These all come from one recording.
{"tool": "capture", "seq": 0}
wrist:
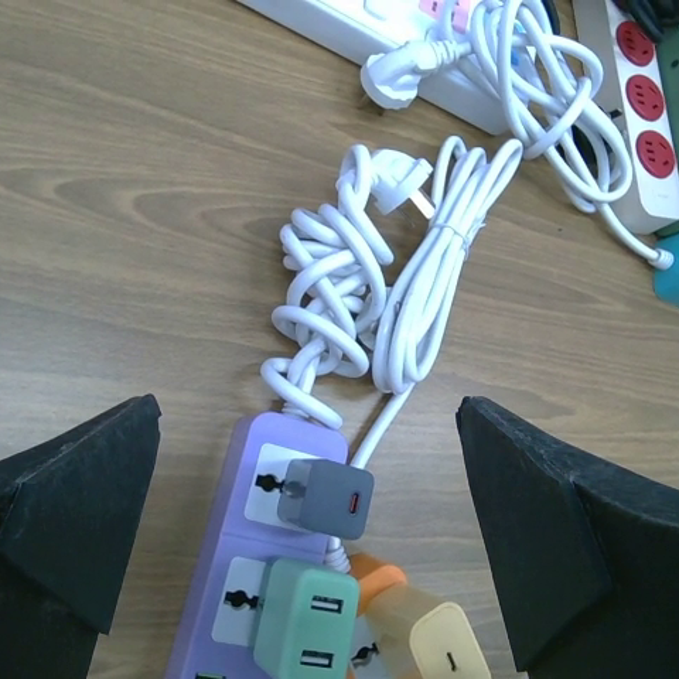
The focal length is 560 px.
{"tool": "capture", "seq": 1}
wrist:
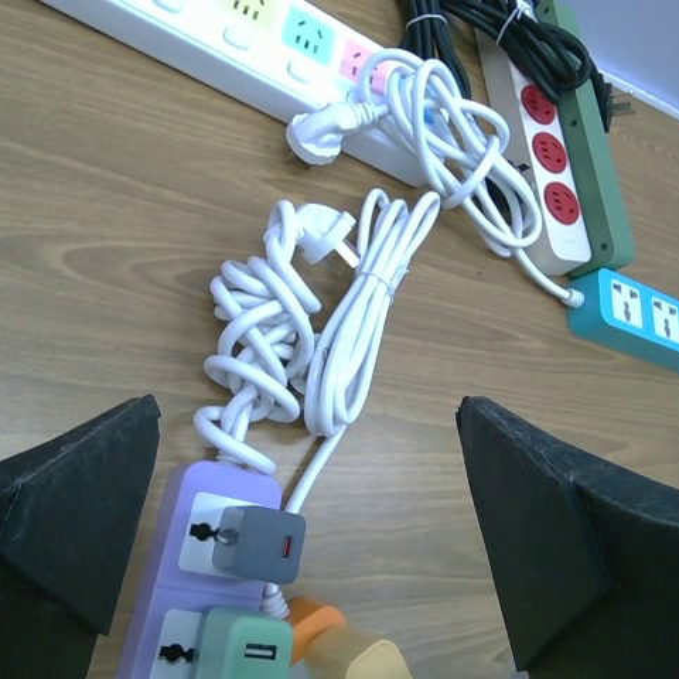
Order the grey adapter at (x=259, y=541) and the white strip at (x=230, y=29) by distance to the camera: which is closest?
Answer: grey adapter
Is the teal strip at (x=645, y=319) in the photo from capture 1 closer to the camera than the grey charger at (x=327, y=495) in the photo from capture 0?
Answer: no
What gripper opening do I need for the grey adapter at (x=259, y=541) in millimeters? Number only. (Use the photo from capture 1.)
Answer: 38
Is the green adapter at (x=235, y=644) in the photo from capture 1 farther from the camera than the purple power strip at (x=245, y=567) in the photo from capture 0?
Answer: no
